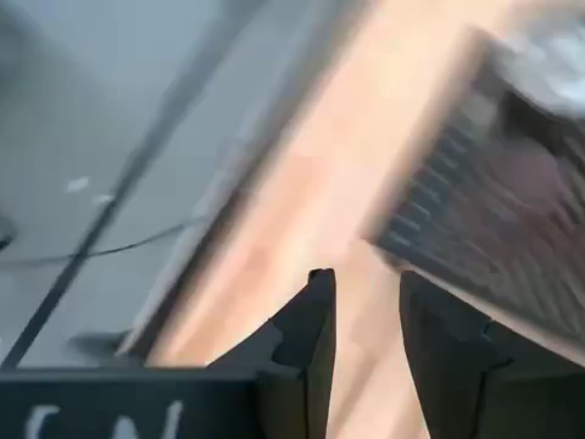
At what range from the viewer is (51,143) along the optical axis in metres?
1.82

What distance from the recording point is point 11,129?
74.76 inches

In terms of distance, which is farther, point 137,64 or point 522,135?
point 137,64

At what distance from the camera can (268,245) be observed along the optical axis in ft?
1.58

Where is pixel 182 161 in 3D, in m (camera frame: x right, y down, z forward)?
(-0.417, -0.222, 1.571)

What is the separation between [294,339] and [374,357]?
14.91 inches

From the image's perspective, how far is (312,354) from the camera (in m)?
0.06

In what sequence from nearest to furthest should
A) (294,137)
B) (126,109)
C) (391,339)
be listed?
(391,339)
(294,137)
(126,109)

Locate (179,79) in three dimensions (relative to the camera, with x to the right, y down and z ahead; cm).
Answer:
(-46.5, -58.4, 171.4)

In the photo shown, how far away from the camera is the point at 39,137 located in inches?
72.79

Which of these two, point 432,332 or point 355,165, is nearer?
point 432,332

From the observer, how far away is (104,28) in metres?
1.91

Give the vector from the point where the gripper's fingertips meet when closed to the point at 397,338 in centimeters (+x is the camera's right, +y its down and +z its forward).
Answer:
(9.1, 10.7, 30.3)

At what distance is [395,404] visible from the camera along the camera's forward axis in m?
0.40

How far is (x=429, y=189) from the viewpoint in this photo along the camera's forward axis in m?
0.30

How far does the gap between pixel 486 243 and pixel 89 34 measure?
2149 mm

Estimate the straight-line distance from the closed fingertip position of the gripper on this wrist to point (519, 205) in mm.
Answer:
230

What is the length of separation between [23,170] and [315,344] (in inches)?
83.69

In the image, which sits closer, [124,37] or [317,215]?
[317,215]

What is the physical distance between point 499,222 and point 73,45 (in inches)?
85.42

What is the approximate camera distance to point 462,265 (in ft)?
0.93

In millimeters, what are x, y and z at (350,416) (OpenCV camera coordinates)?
(61, 206, 405)

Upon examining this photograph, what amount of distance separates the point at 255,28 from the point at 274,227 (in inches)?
54.75

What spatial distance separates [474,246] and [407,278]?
213mm

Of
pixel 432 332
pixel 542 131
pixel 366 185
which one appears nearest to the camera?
pixel 432 332

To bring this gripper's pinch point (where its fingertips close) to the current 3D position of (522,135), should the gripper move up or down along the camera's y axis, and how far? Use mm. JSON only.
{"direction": "up", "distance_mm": 86}

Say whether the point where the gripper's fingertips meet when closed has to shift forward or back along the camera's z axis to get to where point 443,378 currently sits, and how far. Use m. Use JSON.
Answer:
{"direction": "back", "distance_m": 0.035}
